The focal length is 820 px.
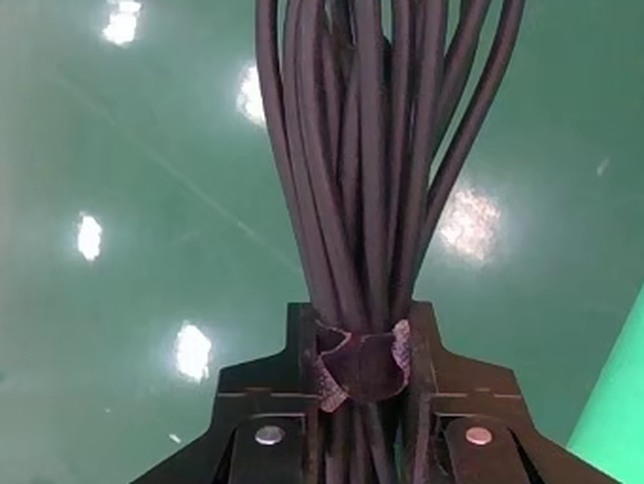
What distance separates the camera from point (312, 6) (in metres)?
0.142

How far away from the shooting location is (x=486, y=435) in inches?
4.77

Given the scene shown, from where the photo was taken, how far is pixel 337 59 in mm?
146

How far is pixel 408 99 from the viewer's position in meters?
0.144

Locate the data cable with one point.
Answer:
(384, 82)
